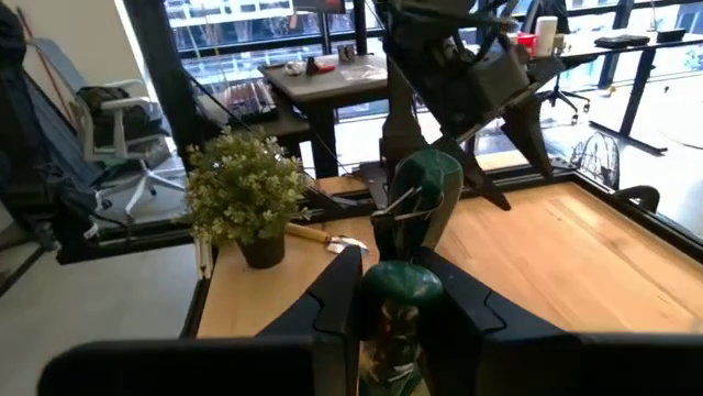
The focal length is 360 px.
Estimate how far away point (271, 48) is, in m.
3.428
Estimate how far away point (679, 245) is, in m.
0.548
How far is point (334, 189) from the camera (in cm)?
79.9
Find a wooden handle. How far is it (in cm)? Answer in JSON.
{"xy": [303, 231], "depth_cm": 64.9}
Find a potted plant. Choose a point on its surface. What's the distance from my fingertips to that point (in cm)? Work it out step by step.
Where the fingertips would meet: pixel (393, 258), depth ≈ 10.9 cm
Potted plant: pixel (245, 186), depth ≈ 46.8 cm
Ahead = object depth − fingertip depth = 46.8 − 10.9 = 35.9 cm
Right of the fingertips ≈ -16.0 cm
Down from the fingertips ≈ -3.3 cm
Distance = √(ahead² + right² + down²) = √(35.9² + (-16.0)² + (-3.3)²) = 39.4 cm
